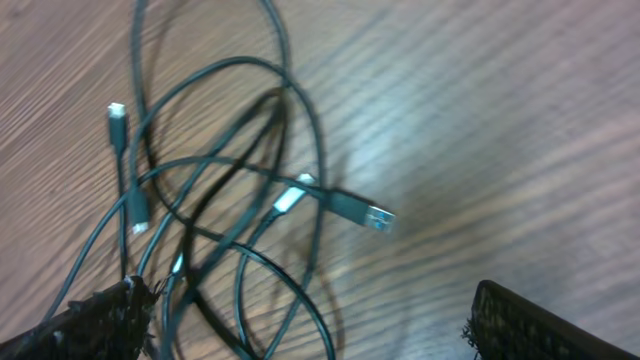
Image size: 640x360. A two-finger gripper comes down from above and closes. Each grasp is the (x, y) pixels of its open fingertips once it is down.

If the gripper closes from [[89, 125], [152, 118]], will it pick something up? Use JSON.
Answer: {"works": true}

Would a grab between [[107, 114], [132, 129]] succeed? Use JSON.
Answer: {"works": false, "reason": "slips"}

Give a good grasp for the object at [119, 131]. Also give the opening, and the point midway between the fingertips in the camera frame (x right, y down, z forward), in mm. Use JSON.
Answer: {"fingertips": [[92, 126], [148, 122]], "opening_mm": 52, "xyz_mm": [-146, -40, 238]}

